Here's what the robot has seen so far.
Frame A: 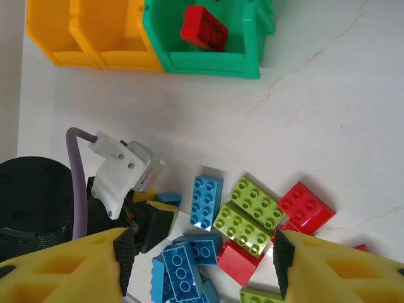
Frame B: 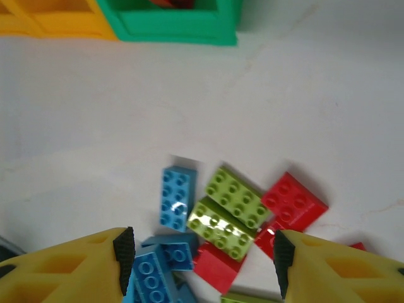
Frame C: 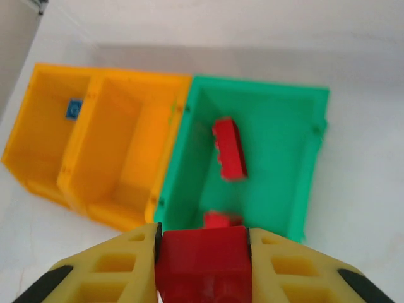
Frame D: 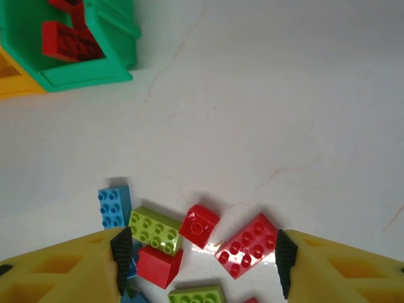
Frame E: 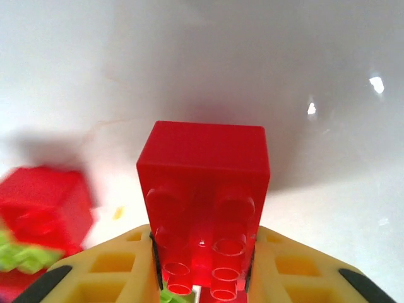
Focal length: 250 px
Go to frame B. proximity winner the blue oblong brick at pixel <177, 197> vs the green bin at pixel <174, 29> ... the green bin
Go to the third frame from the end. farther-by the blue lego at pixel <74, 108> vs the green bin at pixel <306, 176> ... 0.182 metres
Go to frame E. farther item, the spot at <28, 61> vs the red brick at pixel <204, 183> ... the spot at <28, 61>
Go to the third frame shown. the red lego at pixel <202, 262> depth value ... 0.067 metres
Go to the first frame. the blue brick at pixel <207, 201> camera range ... 0.301 metres
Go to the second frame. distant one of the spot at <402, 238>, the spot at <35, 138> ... the spot at <35, 138>
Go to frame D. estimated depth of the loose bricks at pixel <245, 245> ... 0.240 metres
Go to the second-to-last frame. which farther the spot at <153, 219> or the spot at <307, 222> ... the spot at <153, 219>
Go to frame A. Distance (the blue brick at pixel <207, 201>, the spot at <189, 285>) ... 0.103 metres
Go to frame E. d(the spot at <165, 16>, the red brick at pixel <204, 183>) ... 0.048 metres
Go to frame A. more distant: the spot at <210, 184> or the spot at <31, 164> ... the spot at <210, 184>
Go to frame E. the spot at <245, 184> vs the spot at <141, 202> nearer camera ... the spot at <245, 184>
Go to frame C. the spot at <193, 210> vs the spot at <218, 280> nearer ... the spot at <218, 280>
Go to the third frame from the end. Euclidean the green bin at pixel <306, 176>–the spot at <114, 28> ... 0.385 metres
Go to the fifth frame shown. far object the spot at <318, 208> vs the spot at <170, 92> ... the spot at <318, 208>
